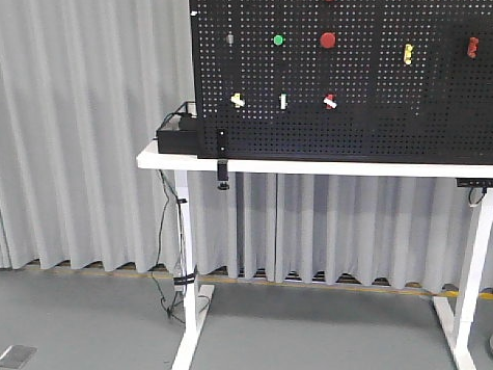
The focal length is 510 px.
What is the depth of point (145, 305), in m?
2.331
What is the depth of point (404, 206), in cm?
216.6
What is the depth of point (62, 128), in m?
2.261
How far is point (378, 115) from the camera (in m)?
1.391
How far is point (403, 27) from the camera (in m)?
1.285
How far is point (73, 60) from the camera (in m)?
2.206
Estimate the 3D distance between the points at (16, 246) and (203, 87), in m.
1.617
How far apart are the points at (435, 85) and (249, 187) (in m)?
1.030
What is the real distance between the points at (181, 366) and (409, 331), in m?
0.952
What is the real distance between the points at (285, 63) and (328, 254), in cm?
114.4
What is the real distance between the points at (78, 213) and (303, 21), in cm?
156.7
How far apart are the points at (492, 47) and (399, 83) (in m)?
0.241
